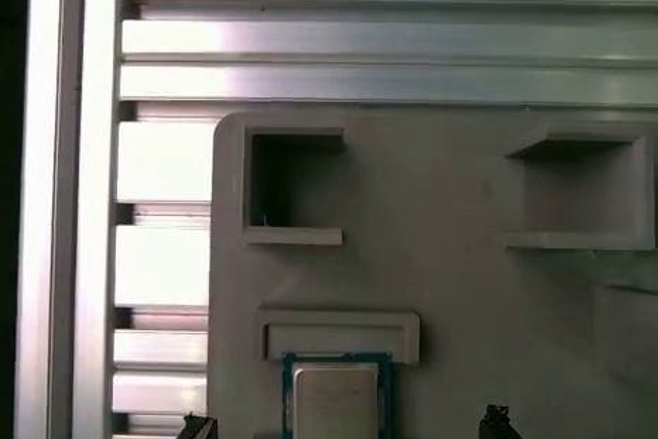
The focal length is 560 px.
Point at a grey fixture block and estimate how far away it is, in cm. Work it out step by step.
Position in the image: (290, 331)
Opposite edges: (261, 334), (418, 338)
Apparent size = √((418 − 261)² + (338 − 334)²) = 157 px
True size ≈ 5.5 cm
Distance = focal length × true size / apparent size = 560 × 5.5 / 157 = 19.6 cm
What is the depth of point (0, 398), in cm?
106.4
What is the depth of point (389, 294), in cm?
20.5
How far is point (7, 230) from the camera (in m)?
1.08
